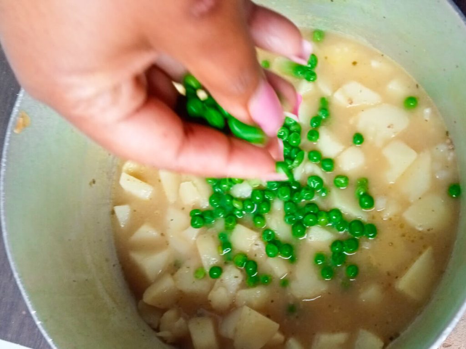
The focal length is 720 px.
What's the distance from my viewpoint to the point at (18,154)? 0.361 m
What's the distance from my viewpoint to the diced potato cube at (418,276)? 0.389 m
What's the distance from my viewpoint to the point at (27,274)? 0.350 m
